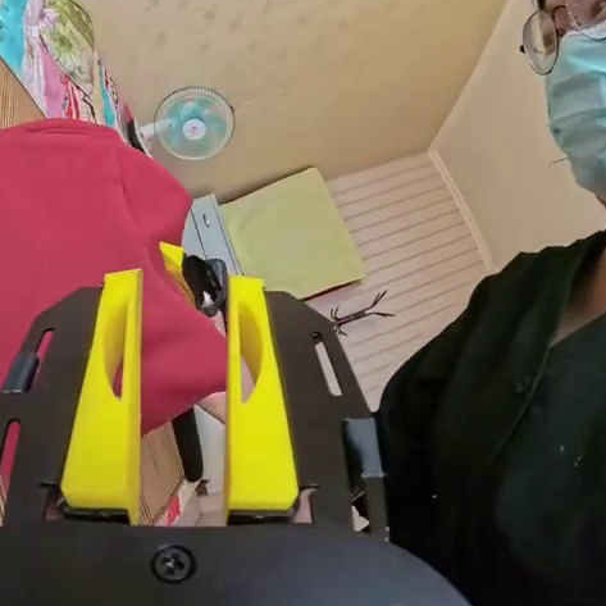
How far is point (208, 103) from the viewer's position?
1.47m

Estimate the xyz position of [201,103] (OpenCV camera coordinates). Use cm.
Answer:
(-42.2, -92.9, 146.8)

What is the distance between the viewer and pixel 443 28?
1.66 meters

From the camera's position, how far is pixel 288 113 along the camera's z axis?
198.1 cm

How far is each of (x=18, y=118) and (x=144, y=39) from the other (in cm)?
96.9

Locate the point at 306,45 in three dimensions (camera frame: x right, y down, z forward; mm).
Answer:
(100, -1275, 1564)

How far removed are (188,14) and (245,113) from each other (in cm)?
70.8

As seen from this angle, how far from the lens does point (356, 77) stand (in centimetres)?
186.1

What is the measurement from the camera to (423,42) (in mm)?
1732

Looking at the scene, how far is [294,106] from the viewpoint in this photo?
1.95m

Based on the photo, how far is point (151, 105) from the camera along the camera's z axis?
62.57 inches

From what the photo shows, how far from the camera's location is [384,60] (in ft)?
5.91

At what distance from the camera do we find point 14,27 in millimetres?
566

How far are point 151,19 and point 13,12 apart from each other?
0.74 meters

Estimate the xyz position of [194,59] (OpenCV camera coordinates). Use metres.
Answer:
(-0.450, -1.168, 1.430)

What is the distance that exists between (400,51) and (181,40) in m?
1.22
